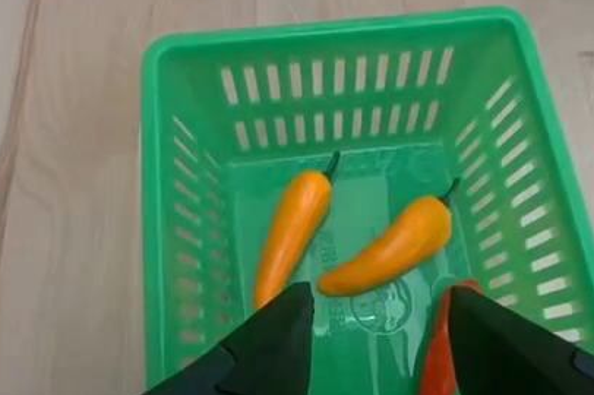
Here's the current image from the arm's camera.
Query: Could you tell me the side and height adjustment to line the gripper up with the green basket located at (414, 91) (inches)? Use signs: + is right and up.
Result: (+0.6, +1.6)
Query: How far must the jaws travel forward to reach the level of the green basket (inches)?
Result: 2.9
